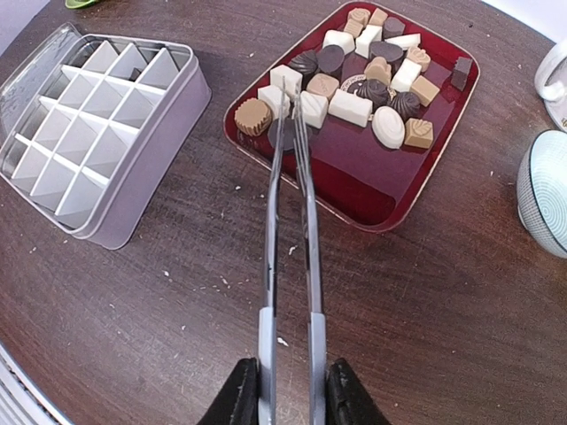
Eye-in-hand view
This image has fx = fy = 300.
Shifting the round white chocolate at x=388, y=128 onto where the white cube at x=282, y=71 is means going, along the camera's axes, 89 millimeters left, 53 millimeters up and 7 millimeters forward.
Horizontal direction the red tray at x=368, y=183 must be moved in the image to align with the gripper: left.
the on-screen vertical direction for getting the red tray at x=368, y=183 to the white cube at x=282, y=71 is up
